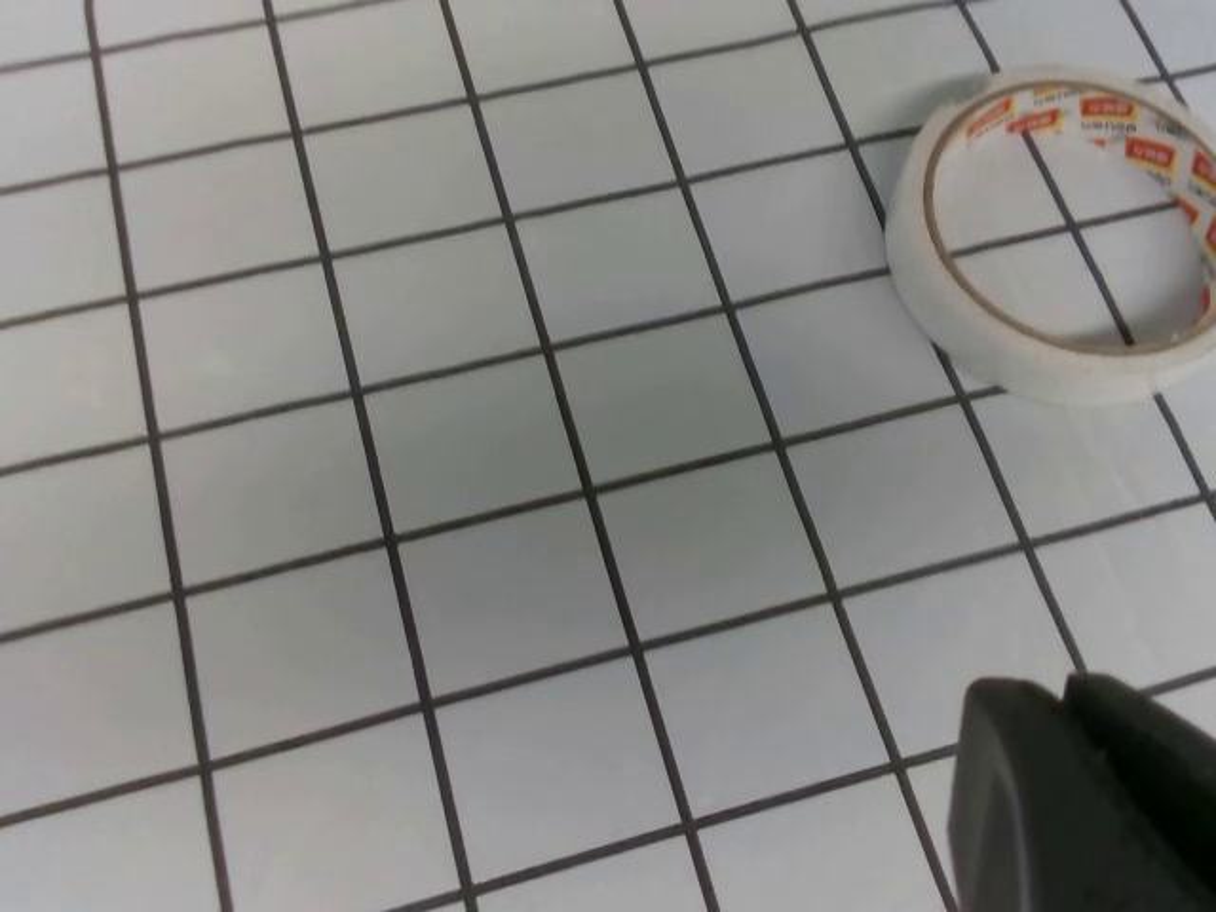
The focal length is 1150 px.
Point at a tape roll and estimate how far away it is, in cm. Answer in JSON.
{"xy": [1116, 114], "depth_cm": 32.7}
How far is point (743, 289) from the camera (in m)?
0.32
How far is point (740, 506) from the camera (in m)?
0.29
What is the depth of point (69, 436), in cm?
29.2
